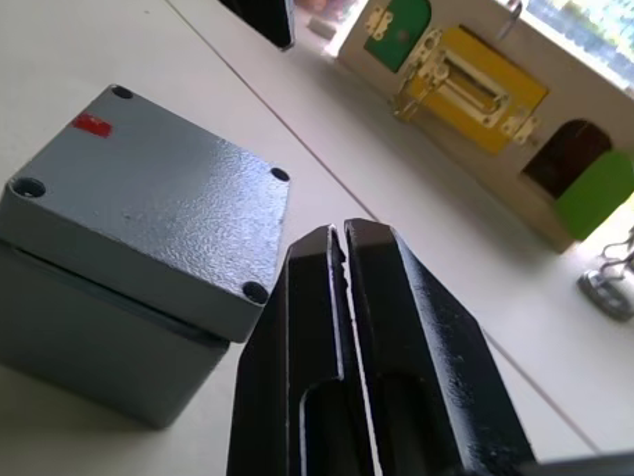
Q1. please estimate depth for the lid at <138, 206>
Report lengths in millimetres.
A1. 125 millimetres

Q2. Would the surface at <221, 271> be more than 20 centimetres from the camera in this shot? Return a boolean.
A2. False

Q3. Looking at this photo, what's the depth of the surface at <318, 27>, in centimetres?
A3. 45.7 centimetres

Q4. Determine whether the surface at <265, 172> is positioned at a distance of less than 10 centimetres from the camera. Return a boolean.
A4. False

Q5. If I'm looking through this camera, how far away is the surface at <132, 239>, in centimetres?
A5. 11.6 centimetres

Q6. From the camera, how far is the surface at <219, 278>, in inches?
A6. 4.7 inches

